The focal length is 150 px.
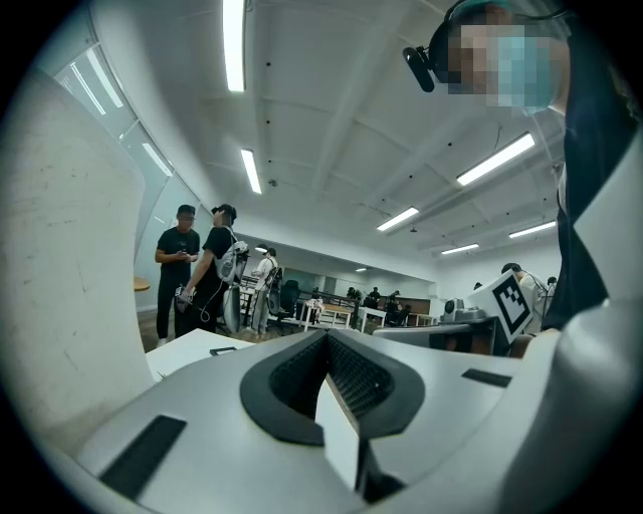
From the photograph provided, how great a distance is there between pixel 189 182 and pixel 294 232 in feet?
9.88

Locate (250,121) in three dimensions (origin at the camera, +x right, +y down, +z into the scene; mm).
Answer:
(-1310, -2450, 2069)

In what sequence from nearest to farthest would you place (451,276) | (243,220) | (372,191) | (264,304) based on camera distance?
(264,304), (372,191), (243,220), (451,276)

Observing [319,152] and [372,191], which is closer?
[319,152]

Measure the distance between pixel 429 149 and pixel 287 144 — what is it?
275.8 centimetres

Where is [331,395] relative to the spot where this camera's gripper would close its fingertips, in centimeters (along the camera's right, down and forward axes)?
(1.9, 39.5, 27.6)

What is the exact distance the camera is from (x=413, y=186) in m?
3.02

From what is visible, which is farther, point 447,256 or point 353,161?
point 447,256

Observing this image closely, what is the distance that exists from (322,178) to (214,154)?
8.560 ft

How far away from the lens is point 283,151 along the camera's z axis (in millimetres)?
2919

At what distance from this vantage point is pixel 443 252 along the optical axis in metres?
4.37

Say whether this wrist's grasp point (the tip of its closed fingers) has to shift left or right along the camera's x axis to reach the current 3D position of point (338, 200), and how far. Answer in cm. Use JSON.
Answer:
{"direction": "right", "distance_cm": 44.5}

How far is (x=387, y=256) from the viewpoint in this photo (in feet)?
16.63

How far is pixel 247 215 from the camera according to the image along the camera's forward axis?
426.6cm

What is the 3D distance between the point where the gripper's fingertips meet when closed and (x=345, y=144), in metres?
3.33

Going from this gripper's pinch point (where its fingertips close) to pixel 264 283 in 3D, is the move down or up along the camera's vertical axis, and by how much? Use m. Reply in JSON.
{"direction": "down", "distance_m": 0.447}

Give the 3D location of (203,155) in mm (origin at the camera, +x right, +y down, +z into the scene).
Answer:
(-2423, -2060, 2269)

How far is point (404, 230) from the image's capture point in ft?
15.89

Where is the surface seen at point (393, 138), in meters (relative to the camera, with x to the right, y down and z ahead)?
(1.247, -2.088, 2.134)

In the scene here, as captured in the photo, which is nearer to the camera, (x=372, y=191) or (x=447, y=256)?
(x=372, y=191)

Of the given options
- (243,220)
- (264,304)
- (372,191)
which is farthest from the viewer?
(243,220)

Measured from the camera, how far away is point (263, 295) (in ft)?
8.48

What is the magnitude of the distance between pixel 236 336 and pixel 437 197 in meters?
5.02

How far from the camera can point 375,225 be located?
498.2 centimetres

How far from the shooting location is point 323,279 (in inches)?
224.61

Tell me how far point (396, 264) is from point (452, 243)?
2164mm

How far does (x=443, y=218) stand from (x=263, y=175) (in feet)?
16.63
